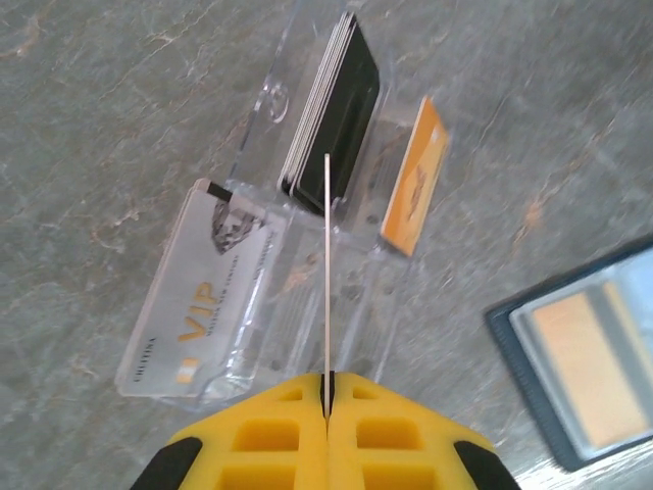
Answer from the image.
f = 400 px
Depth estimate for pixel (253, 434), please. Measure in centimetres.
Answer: Roughly 7.1 centimetres.
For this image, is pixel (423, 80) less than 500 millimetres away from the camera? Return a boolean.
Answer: true
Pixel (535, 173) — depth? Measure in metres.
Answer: It's roughly 0.270 metres from the lens.
